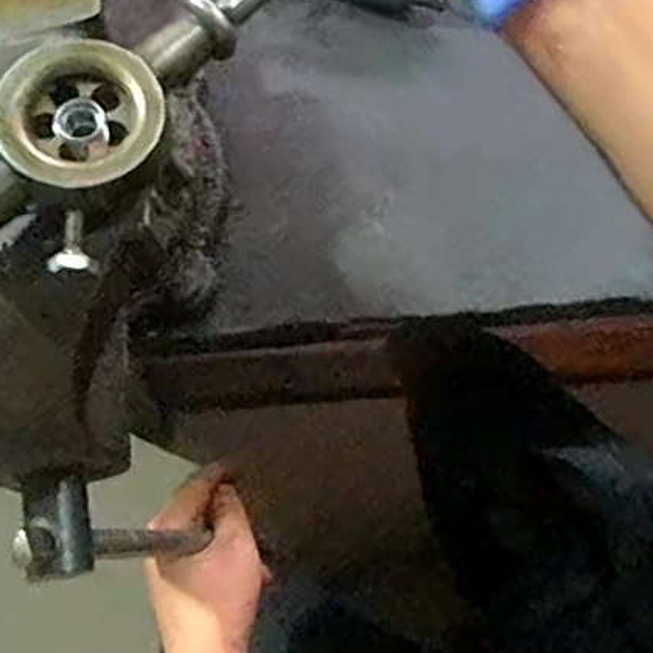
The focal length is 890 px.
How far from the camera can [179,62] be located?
12.43 inches

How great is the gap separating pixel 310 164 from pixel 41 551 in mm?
275

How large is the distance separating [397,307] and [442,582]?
25.8cm

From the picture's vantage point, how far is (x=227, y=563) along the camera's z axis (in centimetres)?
48.9

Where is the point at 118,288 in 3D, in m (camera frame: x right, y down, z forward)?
(-0.080, -0.015, 0.336)

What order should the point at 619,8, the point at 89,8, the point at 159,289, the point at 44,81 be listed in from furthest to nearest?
the point at 159,289 > the point at 89,8 > the point at 619,8 > the point at 44,81

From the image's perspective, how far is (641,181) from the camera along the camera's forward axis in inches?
14.64

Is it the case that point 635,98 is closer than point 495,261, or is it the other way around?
point 635,98

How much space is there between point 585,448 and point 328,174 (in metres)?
0.251

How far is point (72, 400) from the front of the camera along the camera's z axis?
334 mm

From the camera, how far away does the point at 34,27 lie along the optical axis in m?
0.397

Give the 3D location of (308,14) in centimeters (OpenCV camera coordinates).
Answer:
(-1.2, -20.9, 57.9)

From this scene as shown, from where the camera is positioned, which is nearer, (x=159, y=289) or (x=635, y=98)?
(x=635, y=98)

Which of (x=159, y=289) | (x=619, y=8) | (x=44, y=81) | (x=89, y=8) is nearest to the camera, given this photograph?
(x=44, y=81)

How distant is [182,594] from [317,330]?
162 mm

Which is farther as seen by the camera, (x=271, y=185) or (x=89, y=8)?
(x=271, y=185)

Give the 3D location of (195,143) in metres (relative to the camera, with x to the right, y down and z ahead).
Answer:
(-0.078, -0.109, 0.518)

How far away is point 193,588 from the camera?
479 millimetres

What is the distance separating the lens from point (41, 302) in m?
0.317

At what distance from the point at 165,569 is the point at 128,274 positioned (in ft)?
0.691

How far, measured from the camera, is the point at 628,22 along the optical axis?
339mm

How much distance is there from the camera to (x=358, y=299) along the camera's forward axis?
0.511 metres
